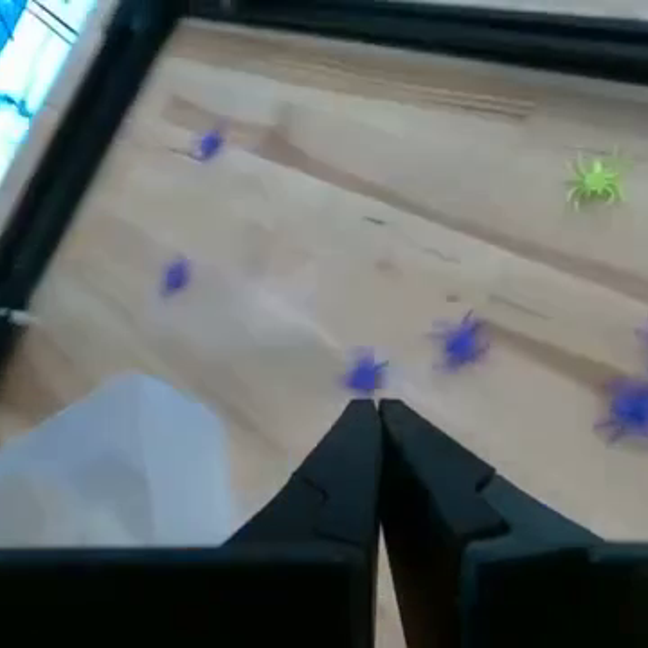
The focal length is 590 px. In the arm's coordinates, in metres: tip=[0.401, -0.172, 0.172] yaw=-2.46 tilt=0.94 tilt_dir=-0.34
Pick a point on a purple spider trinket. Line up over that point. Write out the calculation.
Purple spider trinket: pixel (175, 281)
Where the gripper would land: (599, 500)
Error right in the image ~ -0.261 m
Error up in the image ~ 0.168 m
Image right, in the arm's axes = (cos(yaw), sin(yaw)) = (cos(-2.46), sin(-2.46)) = (-0.777, -0.630)
Image up, in the arm's axes = (-sin(yaw), cos(yaw)) = (0.630, -0.777)
Move = error right * image right + error up * image up = -0.261 * (-0.777, -0.630) + 0.168 * (0.630, -0.777) = (0.309, 0.034) m
New position = tip + move = (0.401, -0.172) + (0.309, 0.034) = (0.710, -0.138) m
Distance to move = sqrt(0.309**2 + 0.034**2) = 0.311 m
Lined up already (within 0.02 m)? 0.311 >= 0.02, so no
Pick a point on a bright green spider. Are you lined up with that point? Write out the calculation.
Bright green spider: pixel (594, 186)
Where the gripper would land: (599, 500)
Error right in the image ~ 0.023 m
Error up in the image ~ 0.141 m
Image right, in the arm's axes = (cos(yaw), sin(yaw)) = (cos(-2.46), sin(-2.46)) = (-0.777, -0.630)
Image up, in the arm's axes = (-sin(yaw), cos(yaw)) = (0.630, -0.777)
Move = error right * image right + error up * image up = 0.023 * (-0.777, -0.630) + 0.141 * (0.630, -0.777) = (0.071, -0.124) m
New position = tip + move = (0.401, -0.172) + (0.071, -0.124) = (0.472, -0.296) m
Distance to move = sqrt(0.071**2 + (-0.124)**2) = 0.143 m
Lined up (within 0.02 m)? 0.143 >= 0.02, so no
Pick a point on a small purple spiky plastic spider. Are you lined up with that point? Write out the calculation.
Small purple spiky plastic spider: pixel (638, 398)
Where the gripper would land: (599, 500)
Error right in the image ~ 0.022 m
Error up in the image ~ 0.039 m
Image right, in the arm's axes = (cos(yaw), sin(yaw)) = (cos(-2.46), sin(-2.46)) = (-0.777, -0.630)
Image up, in the arm's axes = (-sin(yaw), cos(yaw)) = (0.630, -0.777)
Move = error right * image right + error up * image up = 0.022 * (-0.777, -0.630) + 0.039 * (0.630, -0.777) = (0.007, -0.044) m
New position = tip + move = (0.401, -0.172) + (0.007, -0.044) = (0.408, -0.216) m
Distance to move = sqrt(0.007**2 + (-0.044)**2) = 0.045 m
Lined up (within 0.02 m)? 0.045 >= 0.02, so no
